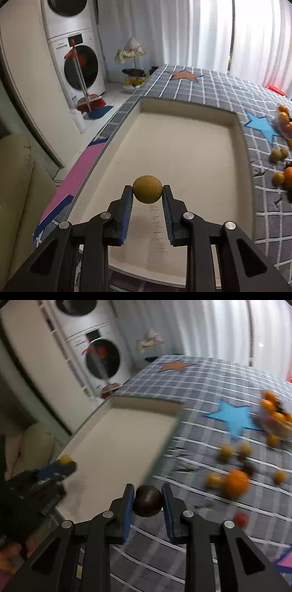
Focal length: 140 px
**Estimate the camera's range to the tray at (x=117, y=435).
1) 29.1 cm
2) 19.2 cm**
1

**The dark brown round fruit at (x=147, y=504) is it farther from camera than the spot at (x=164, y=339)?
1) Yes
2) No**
2

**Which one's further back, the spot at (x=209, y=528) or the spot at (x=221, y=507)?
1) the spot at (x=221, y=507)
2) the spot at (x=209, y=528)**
1

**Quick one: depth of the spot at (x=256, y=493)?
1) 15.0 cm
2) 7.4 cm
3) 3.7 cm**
1

